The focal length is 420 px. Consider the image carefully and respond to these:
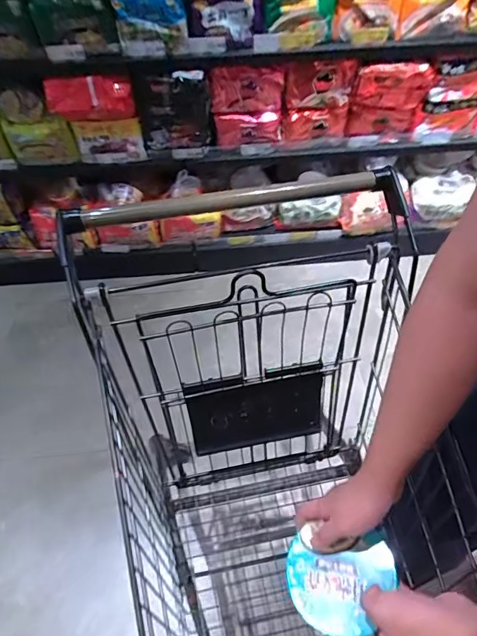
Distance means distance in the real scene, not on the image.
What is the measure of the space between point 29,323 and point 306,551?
4.049 feet

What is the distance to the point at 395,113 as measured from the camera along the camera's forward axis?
1.20 m

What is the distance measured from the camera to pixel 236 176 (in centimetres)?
137.6

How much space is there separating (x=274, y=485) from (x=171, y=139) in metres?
0.96

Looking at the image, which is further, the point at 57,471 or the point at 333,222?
the point at 333,222

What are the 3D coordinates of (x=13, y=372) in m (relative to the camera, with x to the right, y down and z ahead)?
(-0.720, 0.175, 1.356)

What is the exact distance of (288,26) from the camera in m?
1.01

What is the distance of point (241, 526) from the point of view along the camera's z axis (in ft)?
3.51

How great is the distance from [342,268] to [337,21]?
74.5cm

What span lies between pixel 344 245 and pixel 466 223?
1.16 meters

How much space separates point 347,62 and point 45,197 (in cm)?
97.5

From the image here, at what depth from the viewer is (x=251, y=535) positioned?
1.06 m

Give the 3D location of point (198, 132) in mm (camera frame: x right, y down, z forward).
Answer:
(-114, -526, 1203)

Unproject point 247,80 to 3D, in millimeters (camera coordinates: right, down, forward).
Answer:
(22, -613, 1094)

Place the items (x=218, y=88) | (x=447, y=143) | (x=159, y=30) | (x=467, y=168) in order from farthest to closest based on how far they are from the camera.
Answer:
1. (x=467, y=168)
2. (x=447, y=143)
3. (x=218, y=88)
4. (x=159, y=30)

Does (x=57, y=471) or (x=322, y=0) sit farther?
(x=57, y=471)

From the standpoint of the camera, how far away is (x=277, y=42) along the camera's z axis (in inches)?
40.79

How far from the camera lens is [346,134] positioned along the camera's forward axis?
4.111ft

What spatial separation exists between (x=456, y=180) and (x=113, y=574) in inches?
58.95

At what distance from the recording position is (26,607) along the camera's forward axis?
38.45 inches

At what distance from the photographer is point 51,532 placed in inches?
41.54

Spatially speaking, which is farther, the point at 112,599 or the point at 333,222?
the point at 333,222

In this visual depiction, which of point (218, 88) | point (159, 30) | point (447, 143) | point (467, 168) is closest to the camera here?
point (159, 30)
